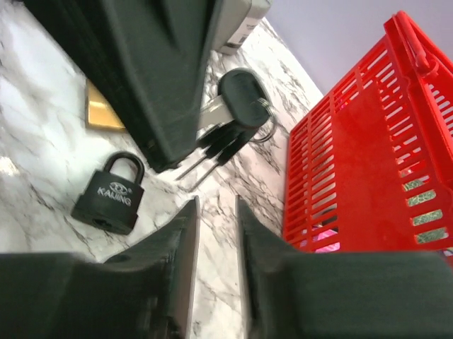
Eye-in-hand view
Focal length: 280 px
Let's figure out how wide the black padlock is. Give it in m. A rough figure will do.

0.05 m

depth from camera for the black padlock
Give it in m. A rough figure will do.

0.26 m

